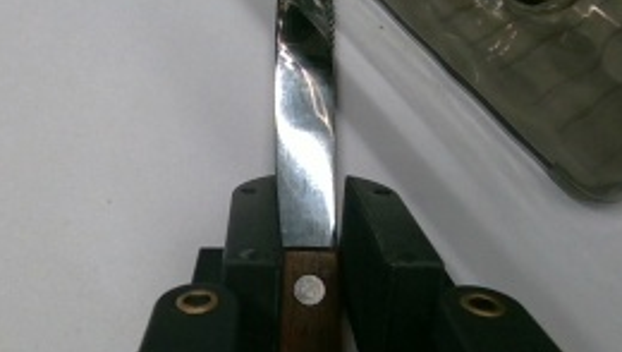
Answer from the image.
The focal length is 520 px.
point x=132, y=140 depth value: 0.120 m.
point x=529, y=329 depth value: 0.067 m.
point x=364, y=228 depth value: 0.083 m.
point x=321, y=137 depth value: 0.100 m.
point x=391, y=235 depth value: 0.079 m.
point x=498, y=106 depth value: 0.125 m.
